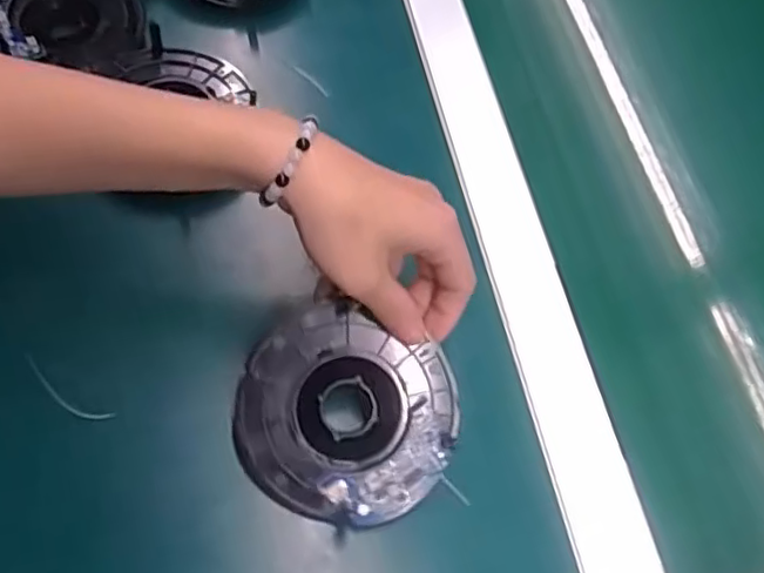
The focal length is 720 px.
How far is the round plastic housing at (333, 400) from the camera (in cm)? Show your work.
Opposite edges: (343, 299), (343, 530)
Physical span: about 10.9 cm
Span in the image = 530 - 299 = 231 px
Distance = focal length * physical span / span in the image = 720 * 10.9 / 231 = 34.0 cm
